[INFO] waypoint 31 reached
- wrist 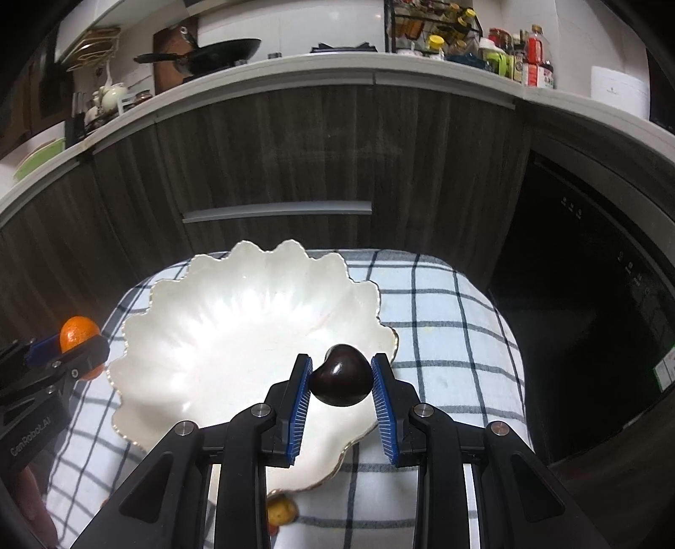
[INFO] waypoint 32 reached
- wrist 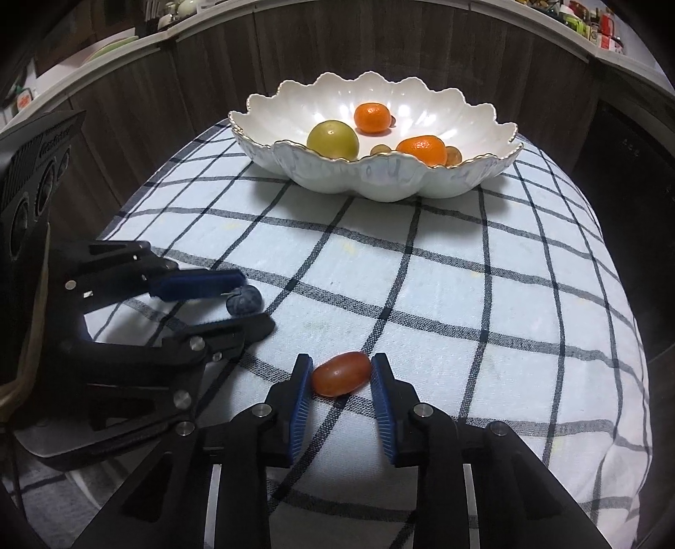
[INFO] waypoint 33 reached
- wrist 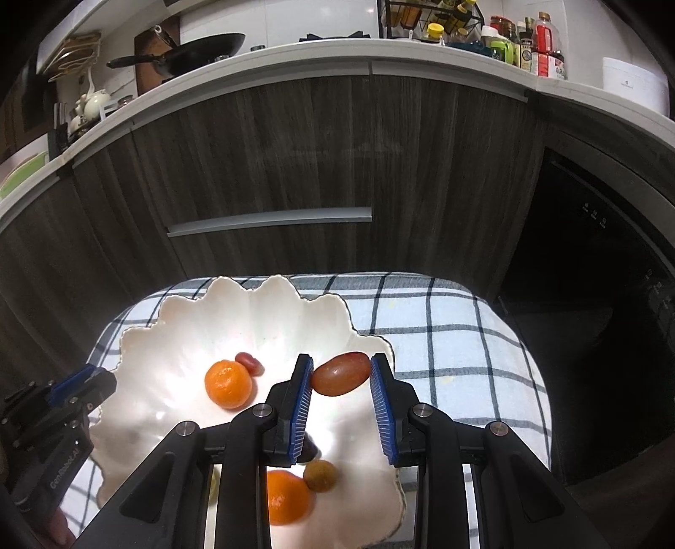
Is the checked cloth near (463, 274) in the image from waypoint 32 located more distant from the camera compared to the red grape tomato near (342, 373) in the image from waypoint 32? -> Yes
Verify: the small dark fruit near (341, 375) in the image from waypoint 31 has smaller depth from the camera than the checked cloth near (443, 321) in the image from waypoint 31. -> Yes
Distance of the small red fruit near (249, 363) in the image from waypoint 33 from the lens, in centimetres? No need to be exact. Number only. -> 23
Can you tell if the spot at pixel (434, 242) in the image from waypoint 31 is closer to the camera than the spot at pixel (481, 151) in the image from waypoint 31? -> No
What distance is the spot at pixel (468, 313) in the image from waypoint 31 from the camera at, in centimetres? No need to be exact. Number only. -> 30
